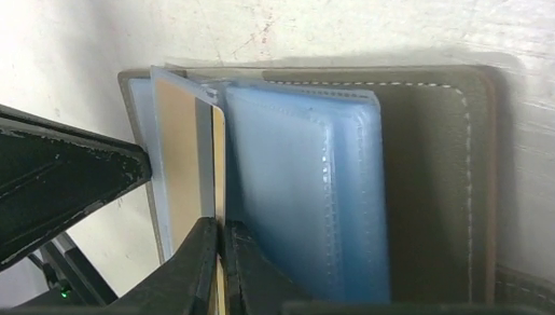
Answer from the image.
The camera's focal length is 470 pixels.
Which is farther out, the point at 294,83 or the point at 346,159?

the point at 294,83

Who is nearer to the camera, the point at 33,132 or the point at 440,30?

The closer one is the point at 440,30.

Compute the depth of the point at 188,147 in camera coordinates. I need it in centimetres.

Close to 15.4 cm.

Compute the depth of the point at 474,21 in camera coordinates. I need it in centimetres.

The camera is 8.7 cm from the point at 474,21.

